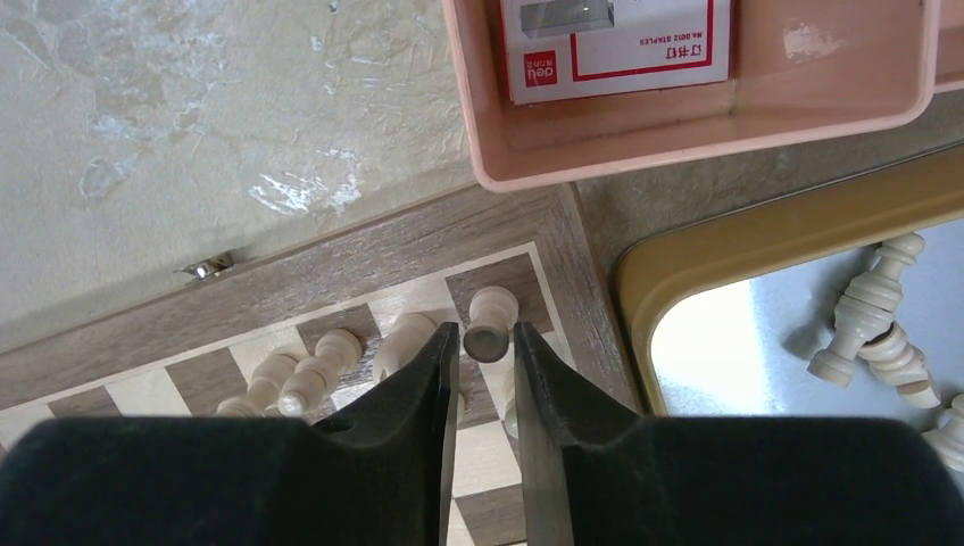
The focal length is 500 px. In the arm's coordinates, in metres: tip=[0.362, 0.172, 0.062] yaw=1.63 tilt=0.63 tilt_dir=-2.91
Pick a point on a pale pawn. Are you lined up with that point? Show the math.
Pale pawn: pixel (309, 387)
Going straight down, the gripper lands at: (485, 331)
Error right in the picture ≈ -0.053 m
Error up in the picture ≈ -0.017 m
Picture right, in the arm's axes = (cos(yaw), sin(yaw)) = (cos(1.63), sin(1.63)) = (-0.059, 0.998)
Picture up, in the arm's axes = (-sin(yaw), cos(yaw)) = (-0.998, -0.059)
Move = error right × picture right + error up × picture up = -0.053 × (-0.059, 0.998) + (-0.017) × (-0.998, -0.059) = (0.020, -0.052) m
Goal = tip + move = (0.362, 0.172) + (0.020, -0.052) = (0.382, 0.120) m
Length of the move = √(0.020² + (-0.052)²) = 0.056 m
Lined up (within 0.02 m)? 0.056 ≥ 0.02, so no
